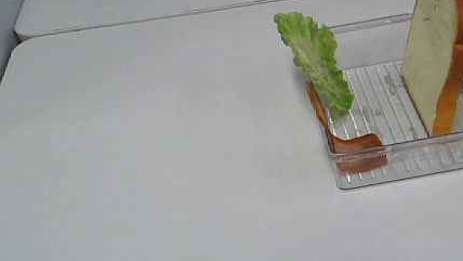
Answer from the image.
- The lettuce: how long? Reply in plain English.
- Maybe 112 mm.
